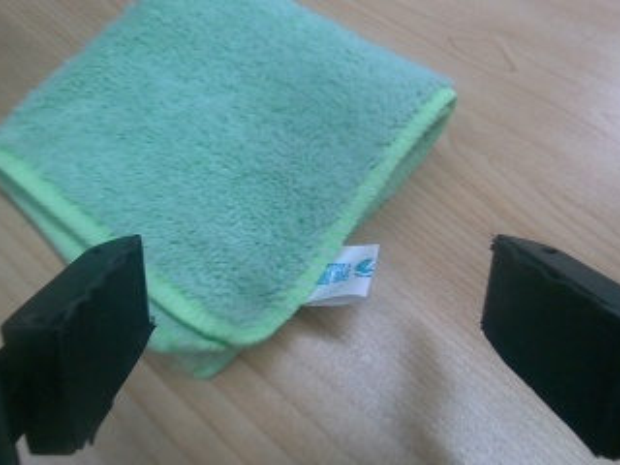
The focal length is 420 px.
Length of the straight line joining the small white care label @ 349,278 and the spot at 427,305? Answer: approx. 4 cm
Distance of the spot at 88,309 relative to the spot at 603,128? Answer: approx. 19 cm
Which is farther away in this picture, the spot at 357,446 or the spot at 603,128? Answer: the spot at 603,128
I want to know how far the small white care label @ 349,278 is from the camera. Answer: approx. 11 cm
From where the camera is, is the spot at 427,305 the more distant one compared to the spot at 88,309? Answer yes or no. Answer: yes
What distance separates the spot at 357,446 from the spot at 564,138? Answer: approx. 14 cm
hey which is further back, the spot at 564,138 or the spot at 239,318 Answer: the spot at 564,138
please estimate depth for the spot at 287,312 Answer: approx. 11 cm
